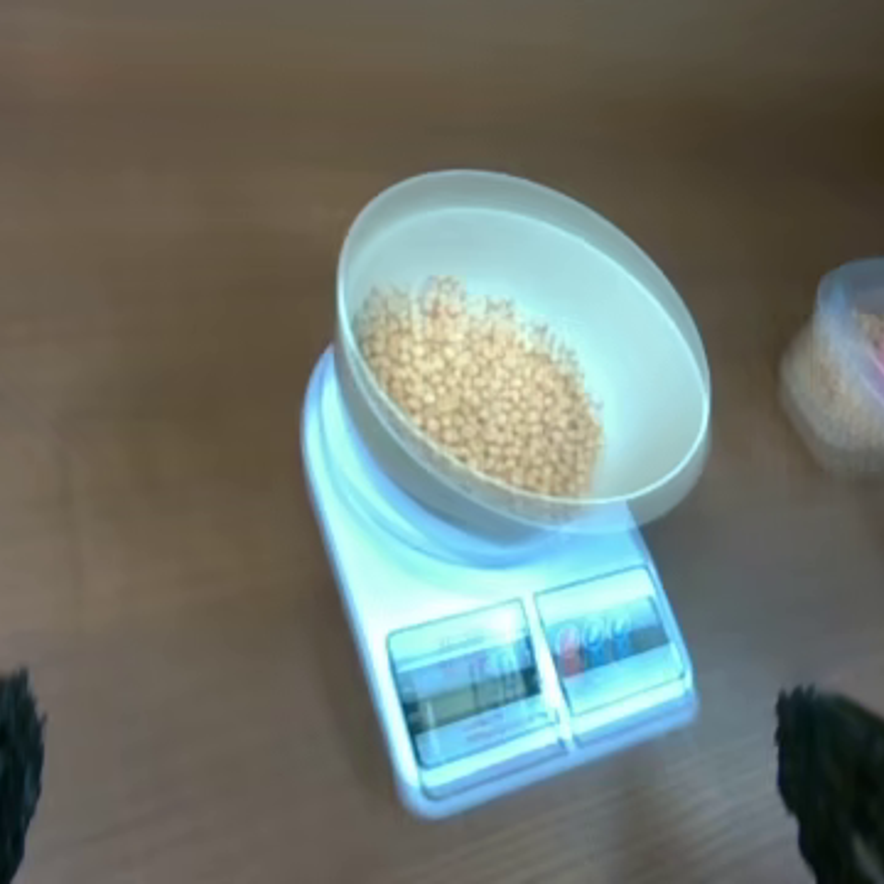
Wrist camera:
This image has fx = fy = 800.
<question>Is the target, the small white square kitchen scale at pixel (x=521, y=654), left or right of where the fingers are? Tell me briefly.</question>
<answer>From what I can see, right.</answer>
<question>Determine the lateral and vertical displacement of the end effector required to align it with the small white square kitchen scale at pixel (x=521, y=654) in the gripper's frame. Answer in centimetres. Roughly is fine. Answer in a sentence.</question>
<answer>Go 4 cm right and 16 cm down.</answer>
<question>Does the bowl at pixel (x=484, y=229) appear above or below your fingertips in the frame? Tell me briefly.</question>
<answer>The bowl at pixel (x=484, y=229) appears above the fingertips in the frame.</answer>
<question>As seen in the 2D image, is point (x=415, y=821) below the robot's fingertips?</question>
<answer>Yes.</answer>
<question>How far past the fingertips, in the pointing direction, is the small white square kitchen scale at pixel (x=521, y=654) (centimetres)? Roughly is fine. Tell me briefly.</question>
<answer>20 cm from the fingertips.</answer>
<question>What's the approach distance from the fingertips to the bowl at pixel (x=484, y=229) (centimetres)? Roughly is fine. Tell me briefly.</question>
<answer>31 cm along the approach axis.</answer>
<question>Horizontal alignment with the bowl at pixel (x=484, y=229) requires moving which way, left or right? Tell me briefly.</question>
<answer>Right, I think.</answer>
